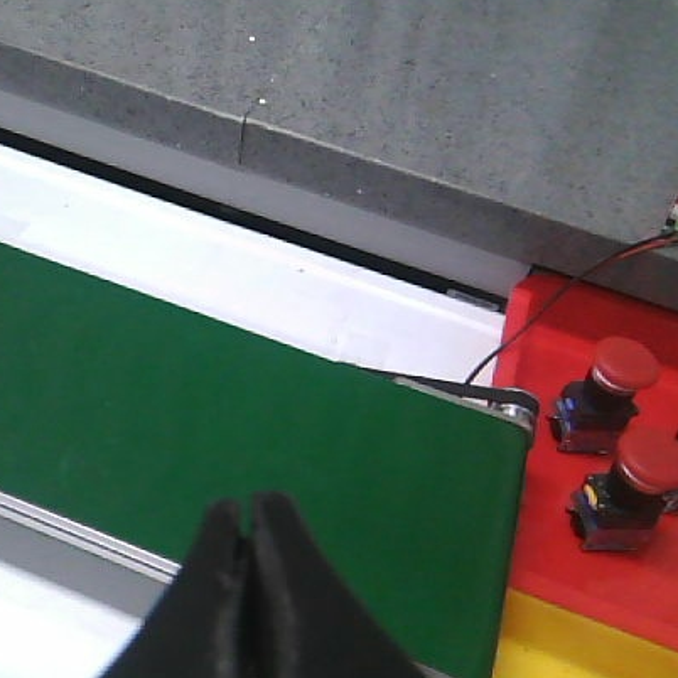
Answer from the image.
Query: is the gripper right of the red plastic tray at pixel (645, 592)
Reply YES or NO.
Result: NO.
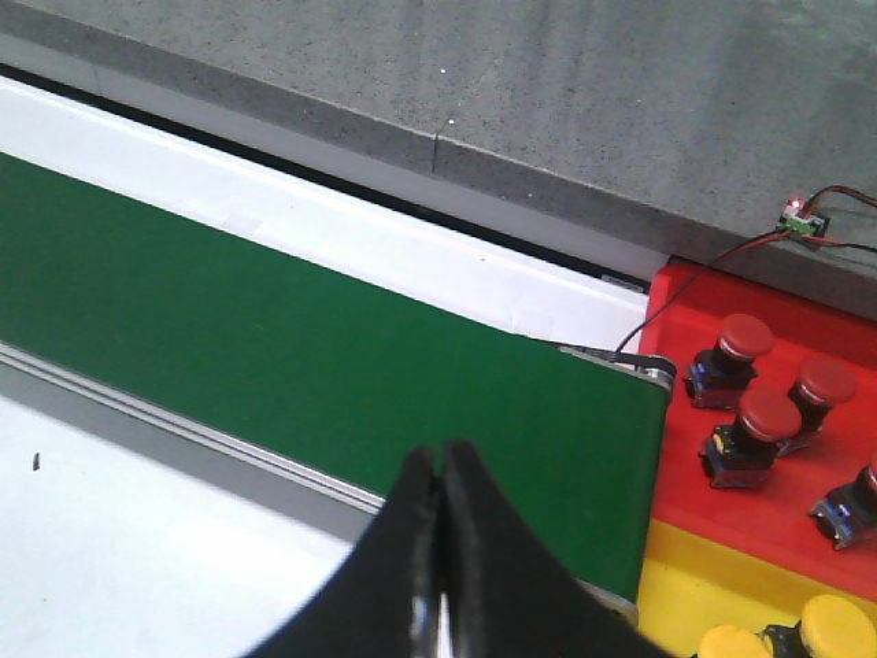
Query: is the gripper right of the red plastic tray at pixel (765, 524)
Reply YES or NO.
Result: NO.
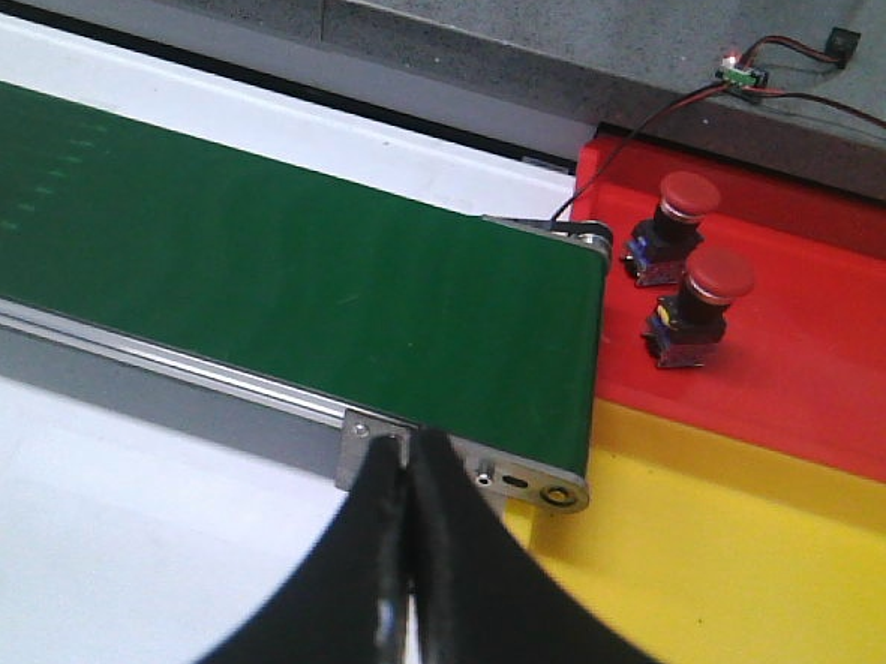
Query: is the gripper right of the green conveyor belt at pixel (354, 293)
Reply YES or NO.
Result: YES.
